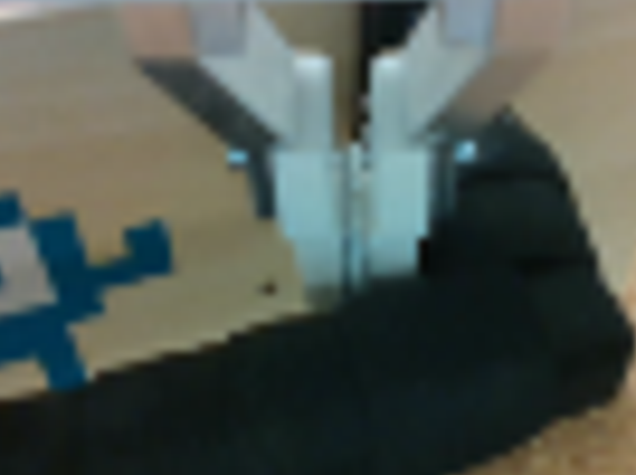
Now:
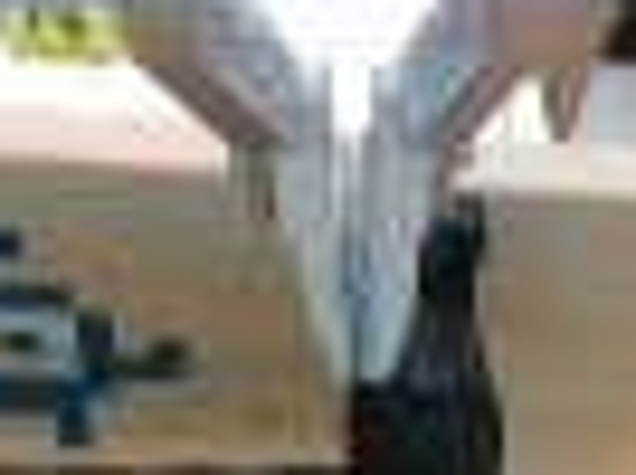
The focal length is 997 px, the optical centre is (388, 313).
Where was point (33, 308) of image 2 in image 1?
out of view
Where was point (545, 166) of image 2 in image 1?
out of view
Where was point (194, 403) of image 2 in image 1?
[183, 298]
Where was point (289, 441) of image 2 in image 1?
[290, 314]
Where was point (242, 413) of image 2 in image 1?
[236, 295]
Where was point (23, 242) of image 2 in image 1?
out of view
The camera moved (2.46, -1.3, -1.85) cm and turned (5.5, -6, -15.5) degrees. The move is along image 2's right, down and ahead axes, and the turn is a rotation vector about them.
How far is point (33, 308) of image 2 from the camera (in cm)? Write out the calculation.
In image 1: out of view, so can't triangulate
Depth by eye ≈ 21.3 cm
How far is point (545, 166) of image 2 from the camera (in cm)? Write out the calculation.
In image 1: out of view, so can't triangulate
Depth by eye ≈ 19.8 cm
